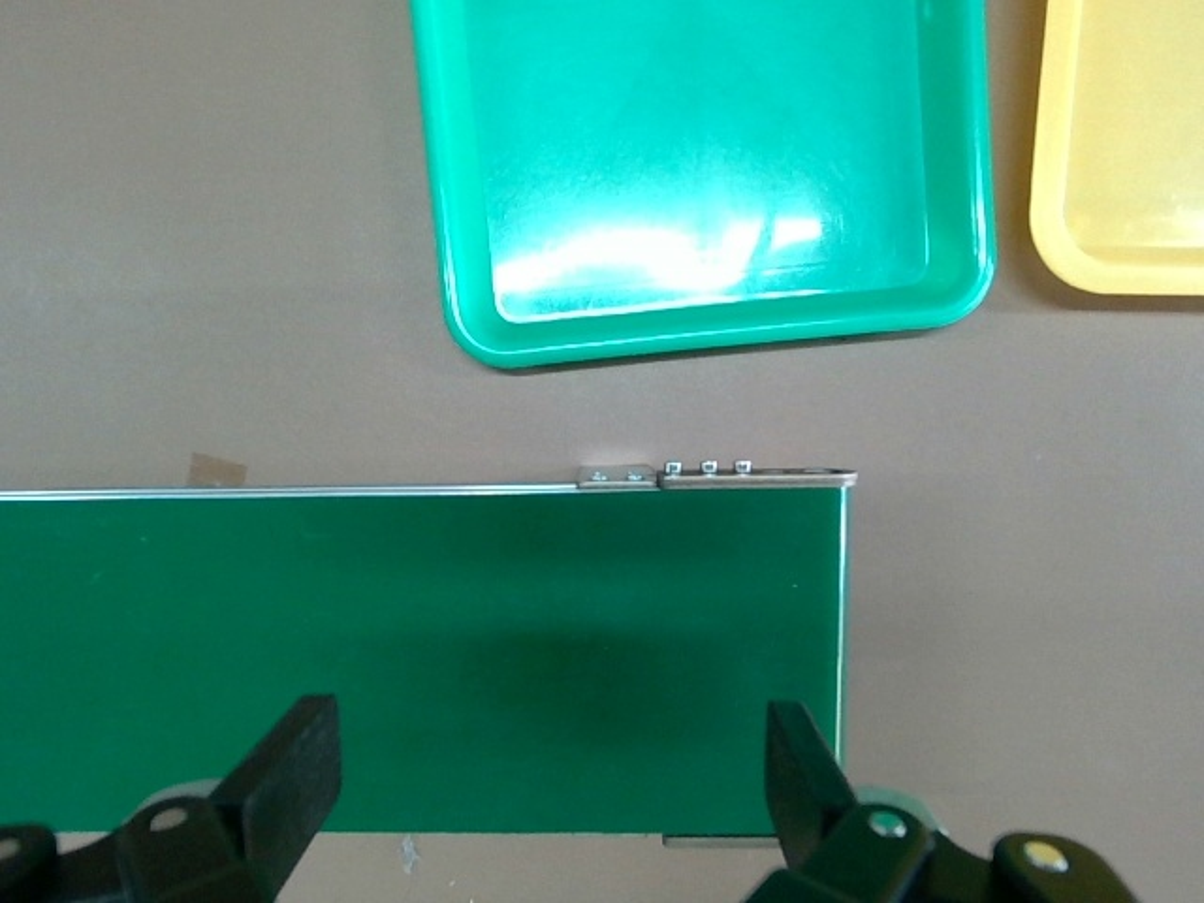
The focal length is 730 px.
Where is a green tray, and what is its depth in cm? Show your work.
Location: (666, 174)
Endpoints: (433, 184), (987, 161)
Size in pixels = √((987 - 433)² + (184 - 161)²) = 554 px
True size ≈ 25.0 cm
Distance from the camera = focal length · true size / size in pixels = 730 · 25.0 / 554 = 32.9 cm
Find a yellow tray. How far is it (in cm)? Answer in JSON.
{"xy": [1118, 168], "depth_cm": 34.0}
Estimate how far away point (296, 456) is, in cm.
37.1
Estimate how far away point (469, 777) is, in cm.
31.0
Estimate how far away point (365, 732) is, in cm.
30.9
